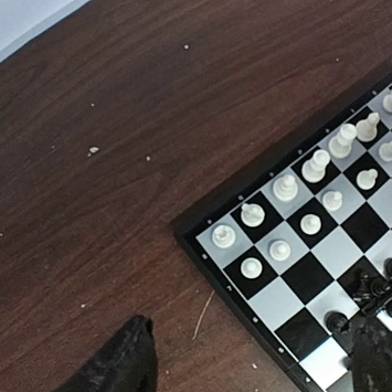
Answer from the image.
[INFO] TCP lateral offset to the board seen at (307,281): 4.1 cm to the right
[INFO] camera-to-board seen at (307,281) distance: 27.5 cm
